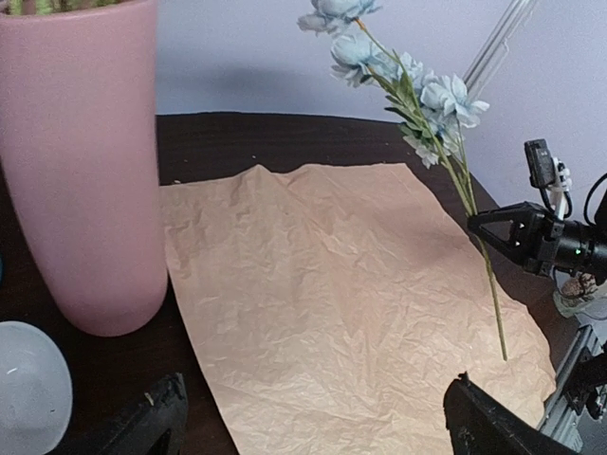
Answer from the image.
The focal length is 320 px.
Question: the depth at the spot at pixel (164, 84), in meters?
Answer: 0.452

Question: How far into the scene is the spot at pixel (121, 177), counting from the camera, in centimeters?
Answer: 15.0

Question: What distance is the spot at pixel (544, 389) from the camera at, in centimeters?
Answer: 37.6

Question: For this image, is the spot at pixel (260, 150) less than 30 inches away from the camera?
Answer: yes

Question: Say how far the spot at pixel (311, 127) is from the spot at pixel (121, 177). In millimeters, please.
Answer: 515

